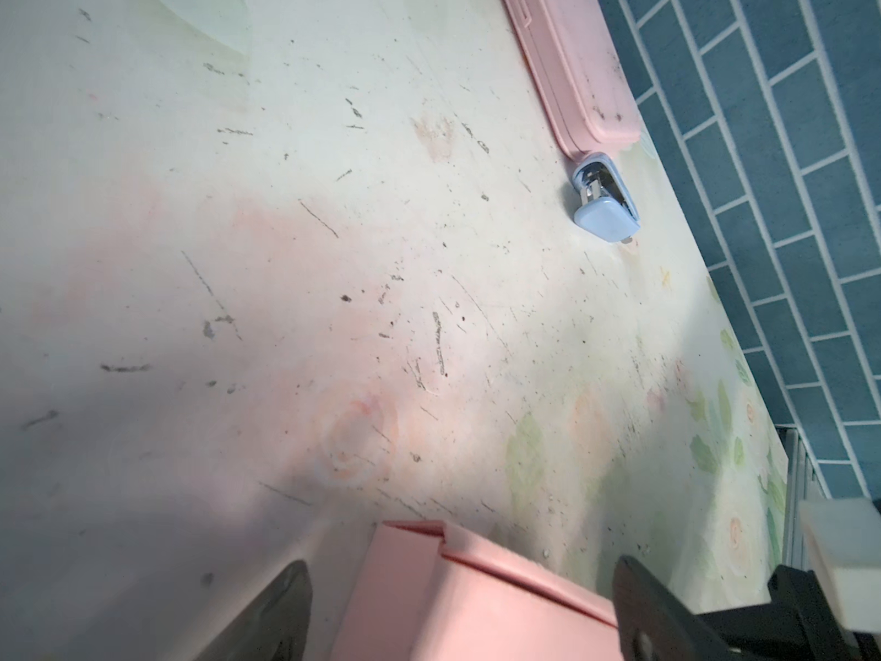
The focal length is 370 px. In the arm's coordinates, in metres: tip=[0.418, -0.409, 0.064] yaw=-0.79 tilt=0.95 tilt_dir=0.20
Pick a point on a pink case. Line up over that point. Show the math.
Pink case: pixel (563, 33)
Going straight down, the gripper lands at: (367, 548)
Error right in the picture ~ 0.104 m
Error up in the picture ~ 0.288 m
Picture right, in the arm's axes = (cos(yaw), sin(yaw)) = (cos(-0.79), sin(-0.79)) = (0.704, -0.710)
Picture up, in the arm's axes = (-sin(yaw), cos(yaw)) = (0.710, 0.704)
Move = error right * picture right + error up * picture up = 0.104 * (0.704, -0.710) + 0.288 * (0.710, 0.704) = (0.278, 0.129) m
New position = tip + move = (0.418, -0.409) + (0.278, 0.129) = (0.696, -0.280) m
Distance to move = sqrt(0.278**2 + 0.129**2) = 0.306 m
Lined up already (within 0.02 m)? 0.306 >= 0.02, so no
